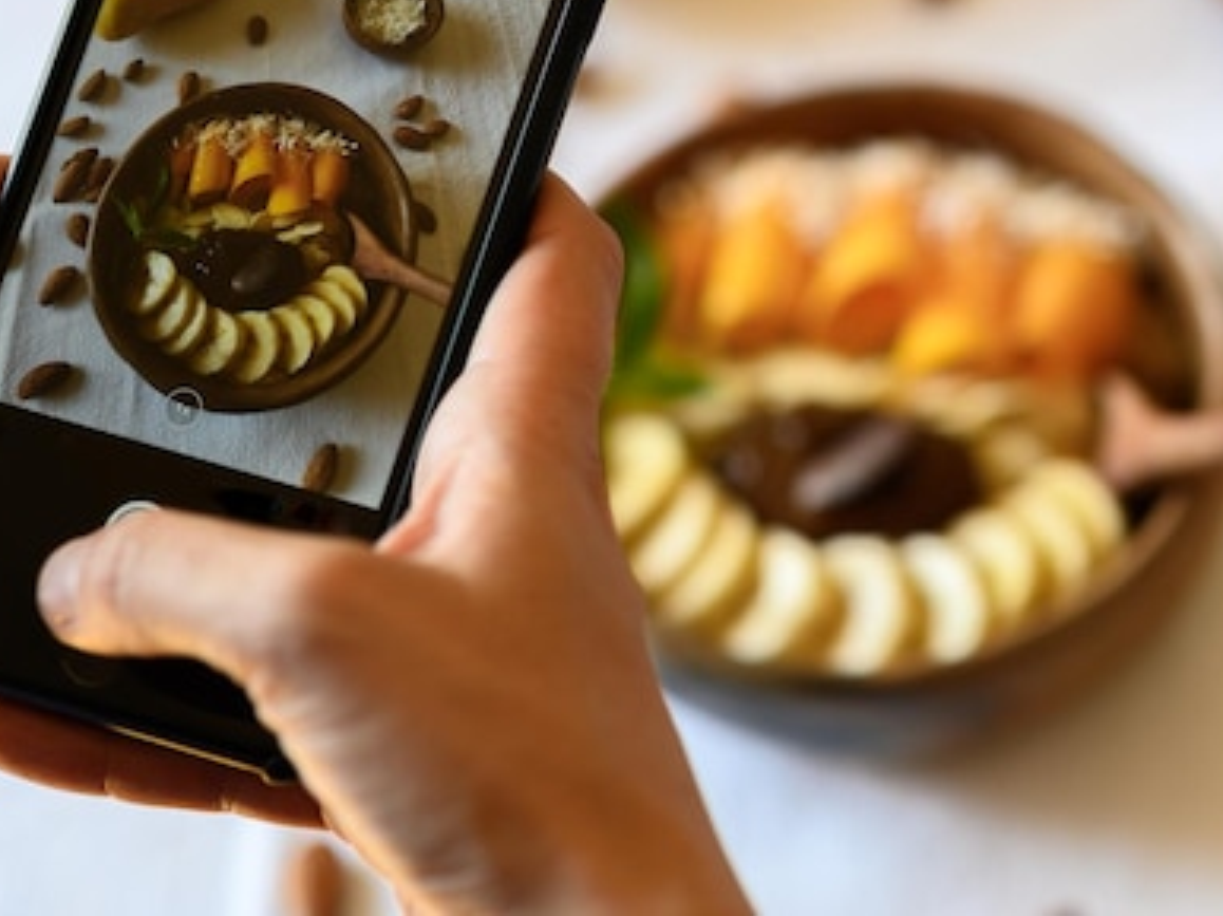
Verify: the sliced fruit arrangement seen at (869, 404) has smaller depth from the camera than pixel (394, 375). no
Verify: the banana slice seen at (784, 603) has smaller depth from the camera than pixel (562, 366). no
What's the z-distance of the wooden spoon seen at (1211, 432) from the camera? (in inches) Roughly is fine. 26 inches
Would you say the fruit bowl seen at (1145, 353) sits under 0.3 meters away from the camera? no
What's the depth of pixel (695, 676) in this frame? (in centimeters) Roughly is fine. 65 centimeters
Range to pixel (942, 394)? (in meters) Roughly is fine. 0.70 meters
